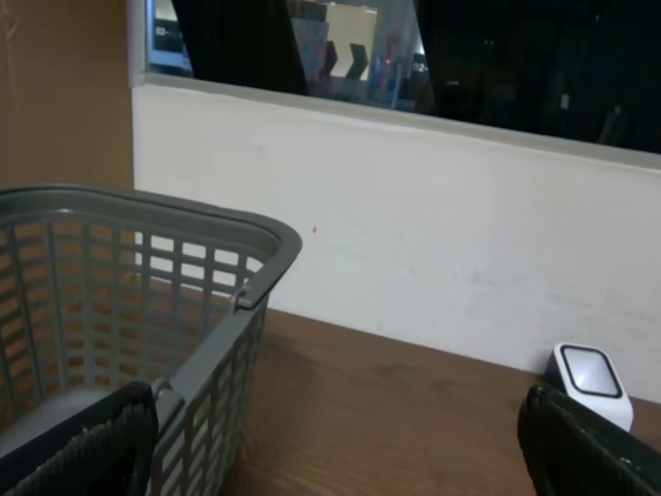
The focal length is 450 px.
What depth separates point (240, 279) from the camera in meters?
0.44

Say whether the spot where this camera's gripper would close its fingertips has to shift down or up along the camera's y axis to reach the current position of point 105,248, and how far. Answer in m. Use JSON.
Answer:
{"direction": "up", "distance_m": 0.033}

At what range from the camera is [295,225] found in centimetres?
77.5

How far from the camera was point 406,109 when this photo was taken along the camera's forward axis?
0.71 meters

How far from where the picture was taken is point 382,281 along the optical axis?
76.9cm

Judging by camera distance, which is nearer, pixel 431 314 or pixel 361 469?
pixel 361 469

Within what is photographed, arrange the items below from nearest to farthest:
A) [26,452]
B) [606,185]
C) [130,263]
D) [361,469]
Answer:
1. [26,452]
2. [130,263]
3. [361,469]
4. [606,185]

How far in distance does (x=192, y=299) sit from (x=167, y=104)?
450 millimetres

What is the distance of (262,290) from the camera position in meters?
0.31

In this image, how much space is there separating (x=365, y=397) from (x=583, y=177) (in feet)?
1.47

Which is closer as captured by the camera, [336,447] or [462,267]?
[336,447]

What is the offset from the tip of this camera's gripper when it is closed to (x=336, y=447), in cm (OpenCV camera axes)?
(0.8, 20.8, 44.7)

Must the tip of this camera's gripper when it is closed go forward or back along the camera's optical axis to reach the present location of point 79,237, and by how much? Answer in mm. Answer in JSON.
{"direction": "forward", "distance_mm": 369}

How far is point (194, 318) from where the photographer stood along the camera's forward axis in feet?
1.54

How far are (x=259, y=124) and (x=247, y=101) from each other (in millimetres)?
43

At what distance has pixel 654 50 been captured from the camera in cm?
60.9

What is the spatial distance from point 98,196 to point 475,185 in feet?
1.69

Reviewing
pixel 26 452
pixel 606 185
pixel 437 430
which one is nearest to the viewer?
pixel 26 452

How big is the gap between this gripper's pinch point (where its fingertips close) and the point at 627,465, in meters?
0.05

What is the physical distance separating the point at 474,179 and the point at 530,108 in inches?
5.35

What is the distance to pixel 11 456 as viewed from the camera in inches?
2.58

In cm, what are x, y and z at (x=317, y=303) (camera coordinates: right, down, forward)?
(-2.3, 10.1, 81.2)

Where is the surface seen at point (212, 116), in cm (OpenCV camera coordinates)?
(-19.7, -22.1, 75.1)

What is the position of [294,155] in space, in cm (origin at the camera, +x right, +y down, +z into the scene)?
(-6.0, -15.3, 73.8)

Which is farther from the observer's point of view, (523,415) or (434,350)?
(434,350)

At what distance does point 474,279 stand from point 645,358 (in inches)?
11.64

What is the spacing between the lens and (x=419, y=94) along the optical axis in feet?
2.30
